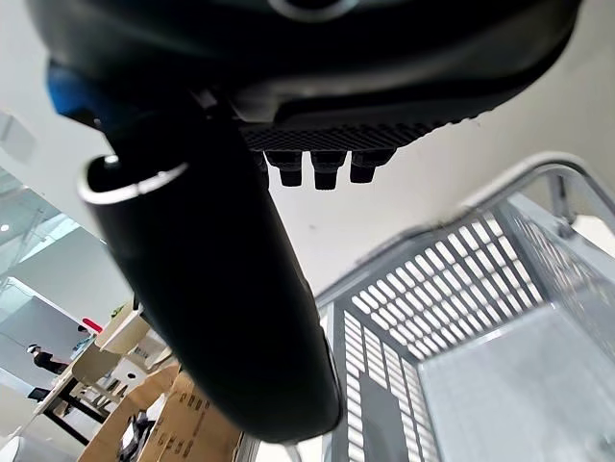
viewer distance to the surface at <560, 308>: 36.3 centimeters.
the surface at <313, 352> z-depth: 7.1 centimeters.
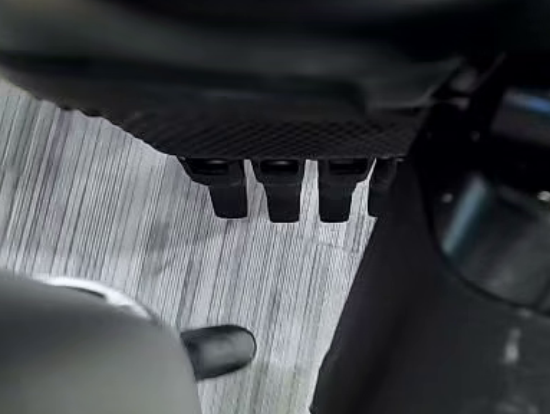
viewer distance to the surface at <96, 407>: 11.1 centimeters.
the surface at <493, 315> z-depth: 4.7 centimeters.
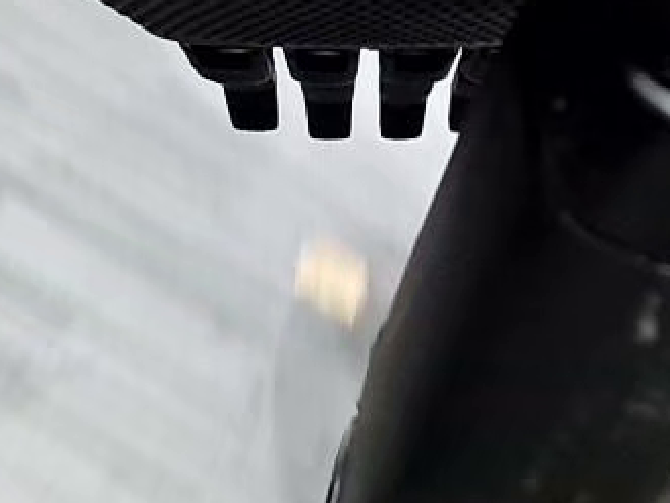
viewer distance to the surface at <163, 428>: 71.1 centimeters.
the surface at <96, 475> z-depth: 64.6 centimeters.
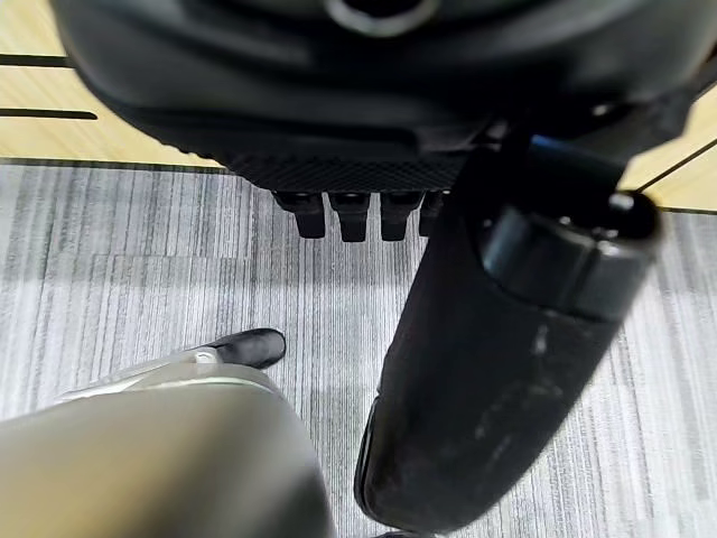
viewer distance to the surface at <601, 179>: 4.8 centimeters.
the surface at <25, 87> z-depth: 37.6 centimeters.
